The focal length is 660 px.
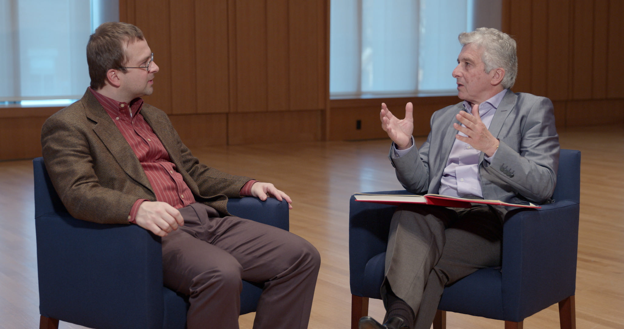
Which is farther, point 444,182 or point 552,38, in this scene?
point 552,38

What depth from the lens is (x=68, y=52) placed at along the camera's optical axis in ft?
25.3

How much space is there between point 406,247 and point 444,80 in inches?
340

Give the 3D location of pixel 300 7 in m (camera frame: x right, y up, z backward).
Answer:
(-0.16, 2.13, -9.01)

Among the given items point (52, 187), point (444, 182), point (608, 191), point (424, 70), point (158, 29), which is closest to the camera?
point (52, 187)

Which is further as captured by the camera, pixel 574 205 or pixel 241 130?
pixel 241 130

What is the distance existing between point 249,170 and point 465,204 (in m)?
4.56

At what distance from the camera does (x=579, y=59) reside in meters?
11.6

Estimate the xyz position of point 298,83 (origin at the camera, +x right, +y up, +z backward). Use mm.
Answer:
(-187, 1124, -9141)

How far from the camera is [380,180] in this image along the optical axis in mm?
6051

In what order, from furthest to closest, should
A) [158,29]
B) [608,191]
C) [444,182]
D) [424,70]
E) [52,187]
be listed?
1. [424,70]
2. [158,29]
3. [608,191]
4. [444,182]
5. [52,187]

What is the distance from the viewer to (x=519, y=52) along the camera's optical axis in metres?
11.0

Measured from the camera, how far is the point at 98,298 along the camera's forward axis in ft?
6.44

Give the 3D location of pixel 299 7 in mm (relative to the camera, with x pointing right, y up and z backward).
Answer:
(-163, 2130, -9008)

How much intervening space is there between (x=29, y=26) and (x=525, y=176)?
668 centimetres

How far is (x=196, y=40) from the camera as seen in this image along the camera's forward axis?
8.27 meters

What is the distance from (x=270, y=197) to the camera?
2.42 metres

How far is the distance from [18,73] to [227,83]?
97.3 inches

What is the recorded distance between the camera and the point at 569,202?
228 centimetres

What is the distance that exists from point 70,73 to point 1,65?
0.76m

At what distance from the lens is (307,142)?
30.0 ft

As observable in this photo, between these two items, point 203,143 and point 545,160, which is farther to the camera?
point 203,143

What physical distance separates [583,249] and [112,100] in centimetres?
285
